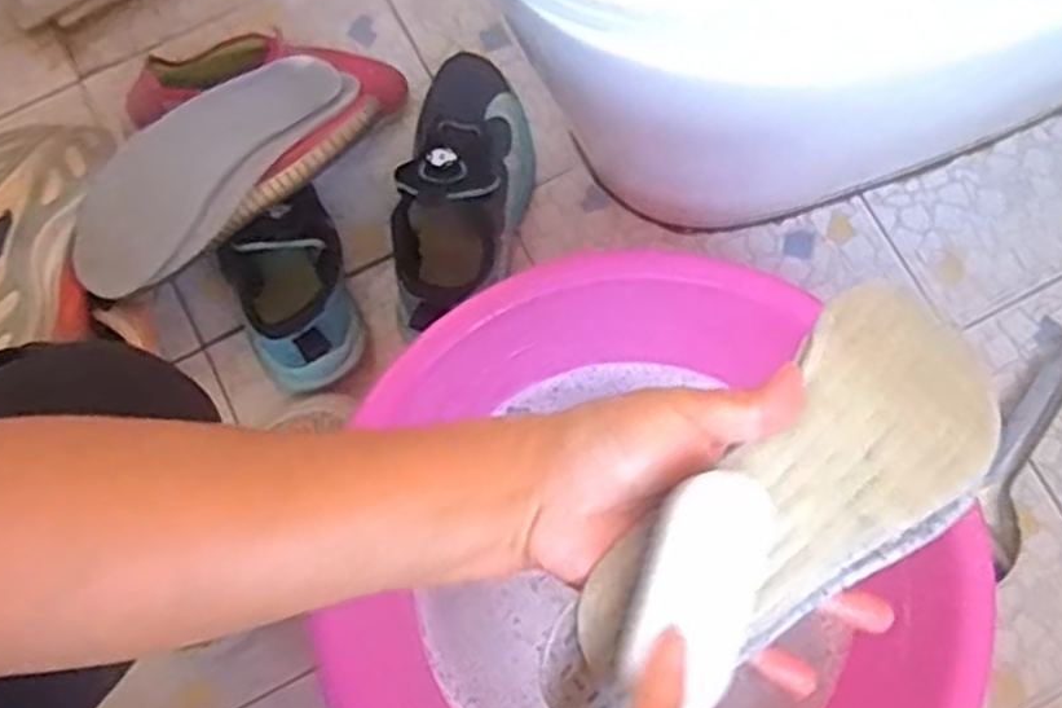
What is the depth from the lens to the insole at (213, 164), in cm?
75.5
